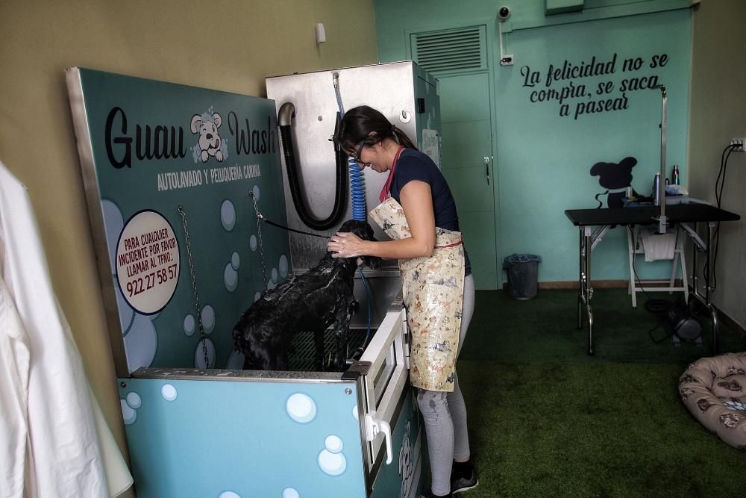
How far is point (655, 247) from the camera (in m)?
4.070
